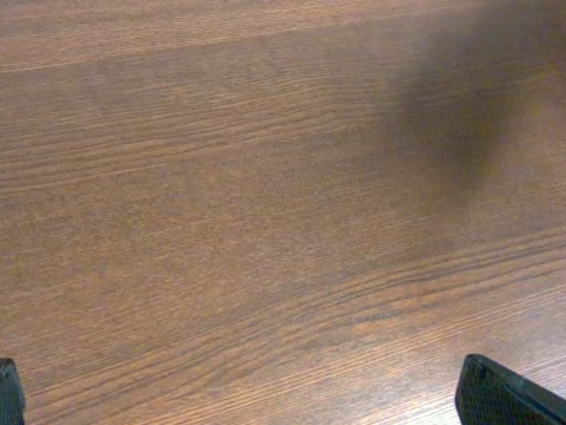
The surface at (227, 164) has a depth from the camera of three hundred sixty-two millimetres.
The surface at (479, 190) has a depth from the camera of four hundred thirteen millimetres.
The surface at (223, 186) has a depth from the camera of three hundred fifty-six millimetres.
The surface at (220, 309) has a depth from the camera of three hundred twenty-two millimetres.
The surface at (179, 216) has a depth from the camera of three hundred thirty-eight millimetres.
